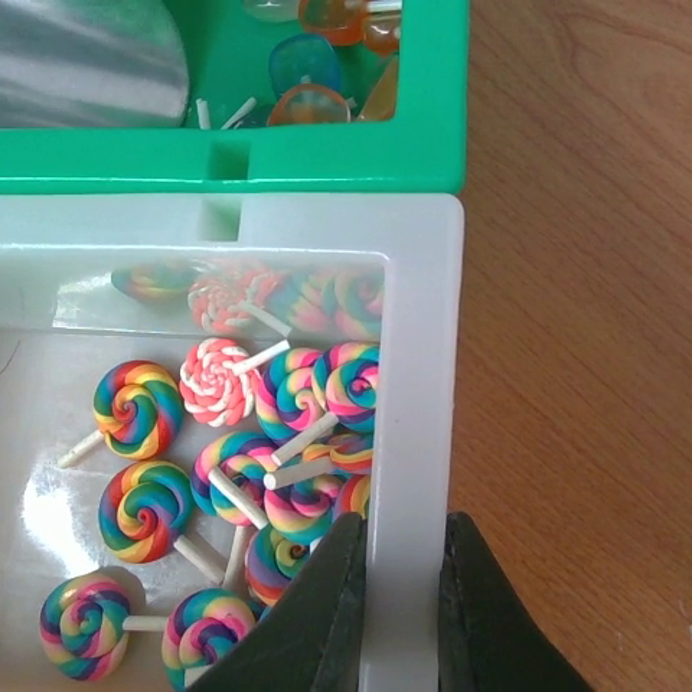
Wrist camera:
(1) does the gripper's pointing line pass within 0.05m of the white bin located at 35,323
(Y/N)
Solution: N
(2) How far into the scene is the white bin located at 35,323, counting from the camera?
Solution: Roughly 0.161m
